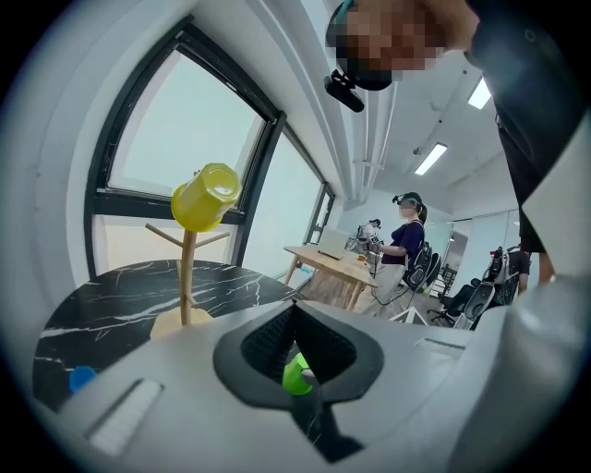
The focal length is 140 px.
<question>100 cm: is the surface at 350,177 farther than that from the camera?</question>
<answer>Yes.</answer>
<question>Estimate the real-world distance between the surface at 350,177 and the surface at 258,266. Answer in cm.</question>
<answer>222.1 cm.</answer>
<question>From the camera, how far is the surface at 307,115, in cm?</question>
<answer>88.6 cm.</answer>
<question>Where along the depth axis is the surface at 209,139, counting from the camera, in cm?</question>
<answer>63.8 cm.</answer>
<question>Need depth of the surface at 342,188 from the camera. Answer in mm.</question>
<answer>2608 mm.</answer>
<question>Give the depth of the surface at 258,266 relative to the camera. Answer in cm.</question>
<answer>148.4 cm.</answer>
